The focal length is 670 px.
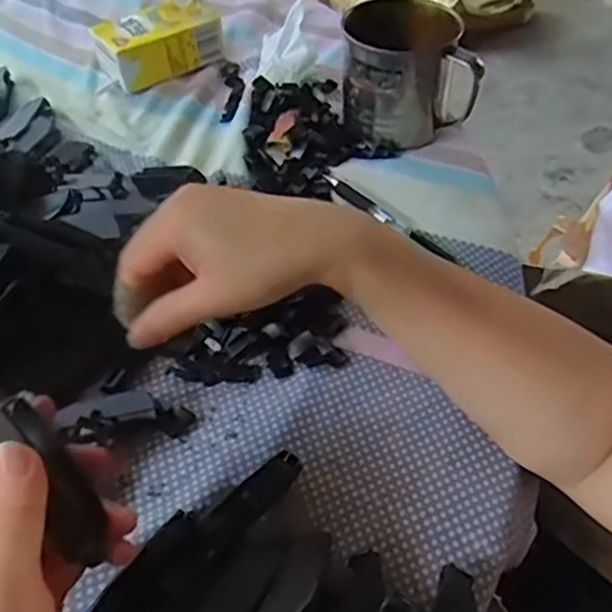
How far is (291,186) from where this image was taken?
524mm

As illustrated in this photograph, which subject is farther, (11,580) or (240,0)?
(240,0)

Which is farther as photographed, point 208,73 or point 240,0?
point 240,0

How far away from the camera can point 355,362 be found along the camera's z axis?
0.416 m

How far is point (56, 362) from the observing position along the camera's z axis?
40.9cm

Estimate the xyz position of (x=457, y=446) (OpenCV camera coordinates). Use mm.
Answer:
(86, 80, 379)

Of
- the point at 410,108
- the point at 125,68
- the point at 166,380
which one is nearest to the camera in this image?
the point at 166,380

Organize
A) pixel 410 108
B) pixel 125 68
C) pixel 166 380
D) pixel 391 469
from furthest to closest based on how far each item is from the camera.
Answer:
pixel 125 68 → pixel 410 108 → pixel 166 380 → pixel 391 469

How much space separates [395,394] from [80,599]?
0.660ft

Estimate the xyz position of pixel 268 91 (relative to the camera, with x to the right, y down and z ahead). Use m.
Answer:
(-0.033, -0.191, 0.604)

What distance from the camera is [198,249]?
0.315 metres

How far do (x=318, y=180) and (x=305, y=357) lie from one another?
17.7cm

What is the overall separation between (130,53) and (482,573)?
0.505 m

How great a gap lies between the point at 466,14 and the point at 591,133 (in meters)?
0.609

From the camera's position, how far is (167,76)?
0.642 metres

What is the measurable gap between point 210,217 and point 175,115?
1.071 feet

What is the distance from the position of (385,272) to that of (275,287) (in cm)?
5.4

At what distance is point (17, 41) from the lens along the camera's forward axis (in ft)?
2.334

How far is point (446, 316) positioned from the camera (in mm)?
334

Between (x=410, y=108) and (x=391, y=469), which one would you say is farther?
(x=410, y=108)

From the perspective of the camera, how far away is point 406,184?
52.7 cm

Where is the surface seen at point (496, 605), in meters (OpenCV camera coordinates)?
(0.147, 0.231, 0.511)

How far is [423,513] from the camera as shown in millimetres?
352
